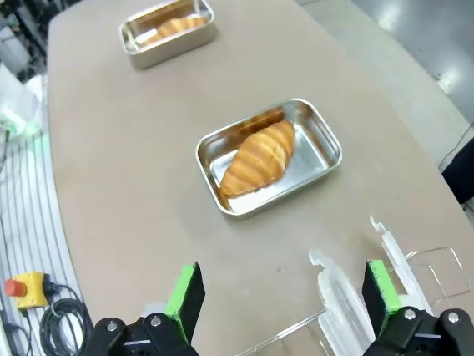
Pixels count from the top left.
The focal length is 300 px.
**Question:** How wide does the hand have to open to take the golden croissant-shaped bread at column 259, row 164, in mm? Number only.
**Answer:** 72

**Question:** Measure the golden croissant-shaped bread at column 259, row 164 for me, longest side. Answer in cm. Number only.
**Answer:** 11

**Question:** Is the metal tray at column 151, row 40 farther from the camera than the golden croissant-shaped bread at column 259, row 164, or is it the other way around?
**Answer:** metal tray

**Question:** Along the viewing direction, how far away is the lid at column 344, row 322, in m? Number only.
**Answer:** 0.23

